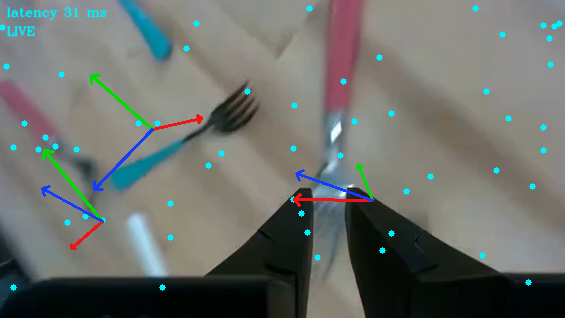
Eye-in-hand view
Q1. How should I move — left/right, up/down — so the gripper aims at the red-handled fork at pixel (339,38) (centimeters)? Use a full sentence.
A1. Pointing the fingers straight at the red-handled fork at pixel (339,38) calls for a shift of 0.9 centimetres right and 4.5 centimetres up.

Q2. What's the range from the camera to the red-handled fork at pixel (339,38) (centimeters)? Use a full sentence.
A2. The distance from the camera to the red-handled fork at pixel (339,38) is 19.1 centimetres.

